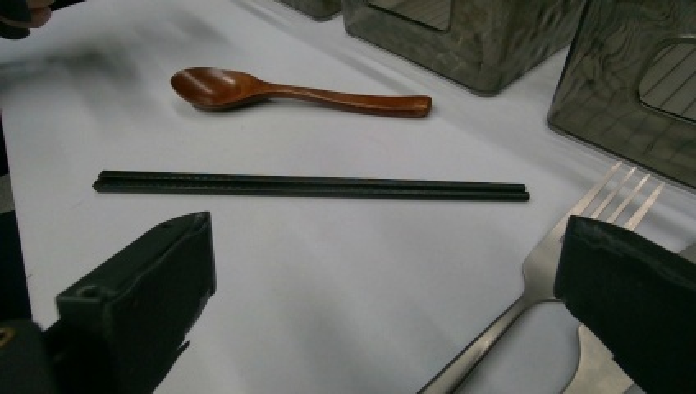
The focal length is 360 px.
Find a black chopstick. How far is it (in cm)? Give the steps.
Pixel: (117, 181)
Edges: (96, 181), (526, 190)
Size in the image = √((526 − 96)² + (190 − 181)²) = 430 px
Physical size ≈ 24.1 cm
Distance = focal length × physical size / size in the image = 360 × 24.1 / 430 = 20.2 cm
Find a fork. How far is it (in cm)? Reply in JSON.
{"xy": [540, 266], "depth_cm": 14.4}
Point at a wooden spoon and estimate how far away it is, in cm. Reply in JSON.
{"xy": [219, 89], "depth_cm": 24.1}
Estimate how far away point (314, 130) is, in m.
0.22
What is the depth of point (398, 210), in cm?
17.3
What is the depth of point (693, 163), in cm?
15.1
